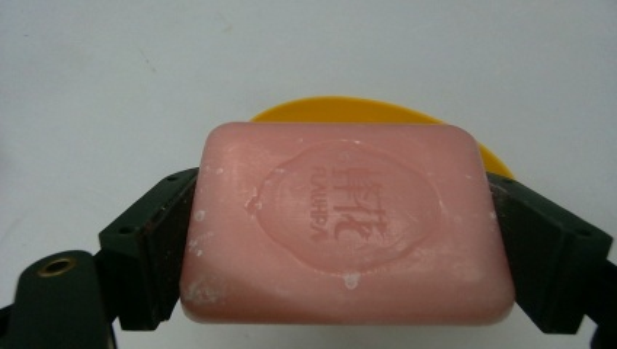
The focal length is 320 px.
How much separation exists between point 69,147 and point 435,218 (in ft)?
0.885

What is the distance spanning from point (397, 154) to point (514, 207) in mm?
30

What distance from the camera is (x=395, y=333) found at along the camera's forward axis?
157 millimetres

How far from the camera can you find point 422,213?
0.073 m

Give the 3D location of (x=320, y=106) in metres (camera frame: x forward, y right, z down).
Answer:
(0.157, 0.006, -0.033)

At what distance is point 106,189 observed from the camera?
217mm

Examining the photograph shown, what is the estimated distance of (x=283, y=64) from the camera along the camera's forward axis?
244mm

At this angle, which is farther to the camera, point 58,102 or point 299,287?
point 58,102

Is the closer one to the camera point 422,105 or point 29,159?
point 422,105

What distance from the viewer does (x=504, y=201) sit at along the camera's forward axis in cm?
7.9

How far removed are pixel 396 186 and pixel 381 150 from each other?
11 mm

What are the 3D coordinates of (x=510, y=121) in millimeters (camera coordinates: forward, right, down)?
(199, 128, -33)

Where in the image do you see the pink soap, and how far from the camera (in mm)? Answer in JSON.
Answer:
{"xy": [342, 224], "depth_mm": 72}

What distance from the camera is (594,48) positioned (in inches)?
8.43

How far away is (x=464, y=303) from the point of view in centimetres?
6.5

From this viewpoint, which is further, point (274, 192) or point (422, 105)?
point (422, 105)

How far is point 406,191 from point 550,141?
169 millimetres

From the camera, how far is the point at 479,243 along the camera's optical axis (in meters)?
0.070
